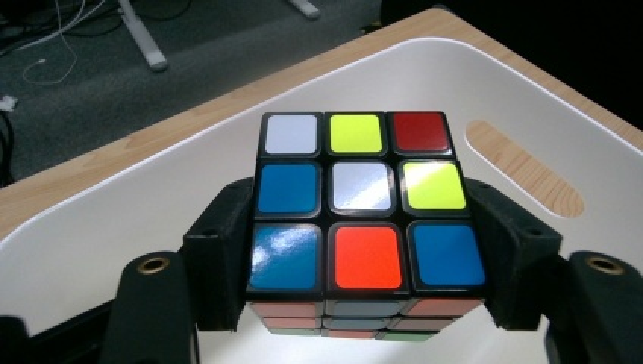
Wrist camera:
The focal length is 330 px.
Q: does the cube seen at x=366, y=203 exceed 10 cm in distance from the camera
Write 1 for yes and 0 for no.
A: 0
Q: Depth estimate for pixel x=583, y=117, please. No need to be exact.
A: About 16 cm
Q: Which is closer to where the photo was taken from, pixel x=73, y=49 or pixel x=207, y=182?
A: Pixel x=207, y=182
